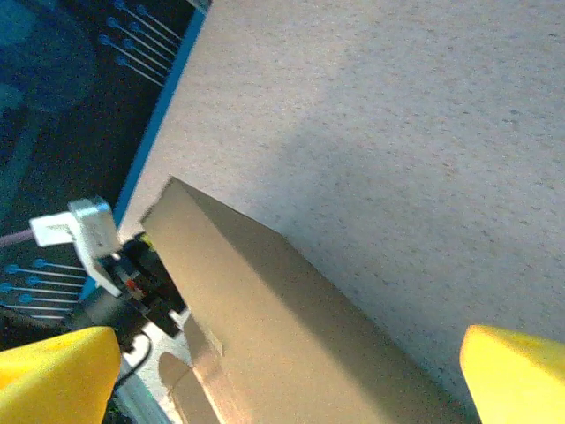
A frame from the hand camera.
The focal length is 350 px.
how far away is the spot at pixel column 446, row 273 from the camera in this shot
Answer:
286 mm
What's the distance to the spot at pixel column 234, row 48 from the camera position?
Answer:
593 mm
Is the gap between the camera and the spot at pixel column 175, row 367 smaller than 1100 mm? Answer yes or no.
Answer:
Yes
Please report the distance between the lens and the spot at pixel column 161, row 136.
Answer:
674 mm
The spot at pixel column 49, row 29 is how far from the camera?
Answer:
595 mm
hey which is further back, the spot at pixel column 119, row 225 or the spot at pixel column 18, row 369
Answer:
The spot at pixel column 119, row 225
